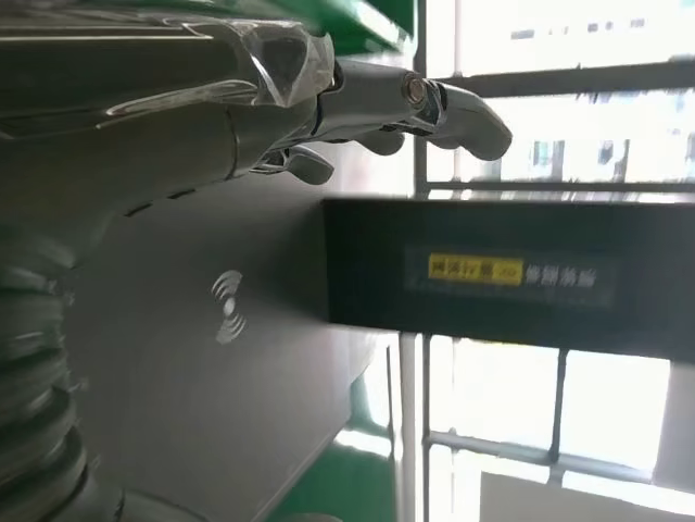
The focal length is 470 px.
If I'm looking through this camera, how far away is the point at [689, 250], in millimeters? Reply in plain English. 377 millimeters or so.
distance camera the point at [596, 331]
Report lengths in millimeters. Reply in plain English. Close to 424 millimeters.
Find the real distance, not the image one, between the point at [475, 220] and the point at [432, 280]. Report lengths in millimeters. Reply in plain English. I get 77 millimeters.
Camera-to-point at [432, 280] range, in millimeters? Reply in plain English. Maybe 487 millimeters.
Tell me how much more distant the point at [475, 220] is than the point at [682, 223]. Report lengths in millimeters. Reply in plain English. Roughly 79 millimeters farther from the camera.
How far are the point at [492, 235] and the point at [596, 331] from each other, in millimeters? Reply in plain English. They're about 133 millimeters apart.
